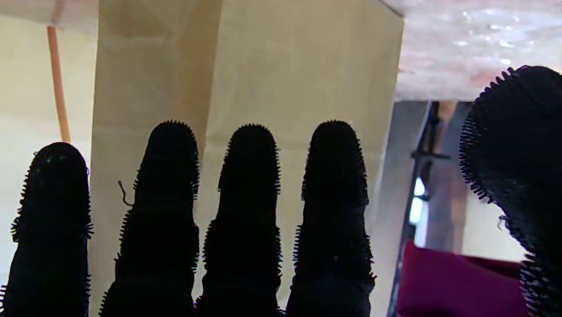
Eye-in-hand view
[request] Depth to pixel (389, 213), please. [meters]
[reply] 1.115 meters
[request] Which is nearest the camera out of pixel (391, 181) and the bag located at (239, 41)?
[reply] the bag located at (239, 41)
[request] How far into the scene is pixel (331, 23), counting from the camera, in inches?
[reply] 9.5 inches
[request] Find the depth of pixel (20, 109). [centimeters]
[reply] 45.7 centimeters
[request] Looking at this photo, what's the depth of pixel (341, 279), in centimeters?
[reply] 9.6 centimeters
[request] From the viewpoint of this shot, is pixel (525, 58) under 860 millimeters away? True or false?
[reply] true
